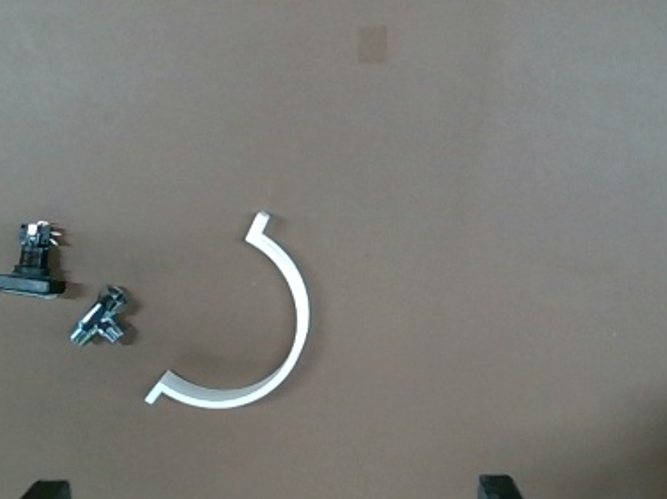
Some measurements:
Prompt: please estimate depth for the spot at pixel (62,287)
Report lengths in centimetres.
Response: 60.0 centimetres

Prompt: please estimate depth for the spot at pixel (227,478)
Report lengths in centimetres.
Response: 61.9 centimetres

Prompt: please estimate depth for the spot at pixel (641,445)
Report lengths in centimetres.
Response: 58.5 centimetres

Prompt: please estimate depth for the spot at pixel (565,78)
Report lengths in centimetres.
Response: 54.6 centimetres

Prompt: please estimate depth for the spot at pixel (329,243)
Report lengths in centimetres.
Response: 58.0 centimetres

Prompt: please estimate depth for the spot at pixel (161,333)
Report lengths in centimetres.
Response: 60.3 centimetres

